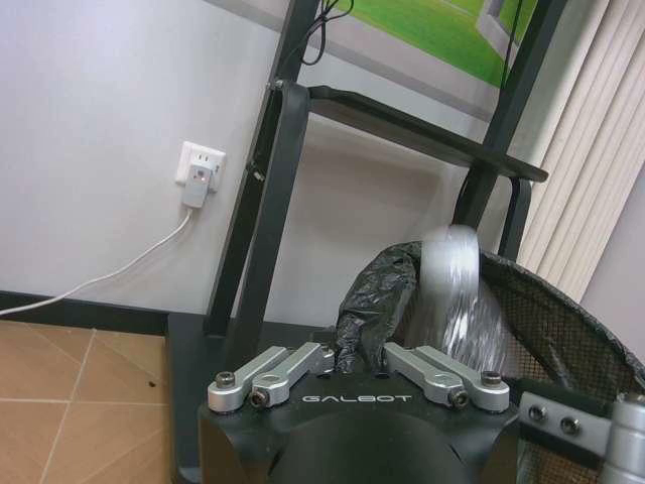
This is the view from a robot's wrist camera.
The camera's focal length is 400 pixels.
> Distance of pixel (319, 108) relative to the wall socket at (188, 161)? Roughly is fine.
About 0.30 m
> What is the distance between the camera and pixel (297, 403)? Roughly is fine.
About 0.14 m
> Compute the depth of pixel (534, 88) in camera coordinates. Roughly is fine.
About 0.97 m
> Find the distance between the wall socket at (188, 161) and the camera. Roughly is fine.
About 0.80 m
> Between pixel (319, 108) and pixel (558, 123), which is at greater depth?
Pixel (558, 123)
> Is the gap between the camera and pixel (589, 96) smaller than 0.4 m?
No
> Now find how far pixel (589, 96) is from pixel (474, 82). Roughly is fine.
About 0.26 m
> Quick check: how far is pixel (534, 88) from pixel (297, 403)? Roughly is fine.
About 1.08 m
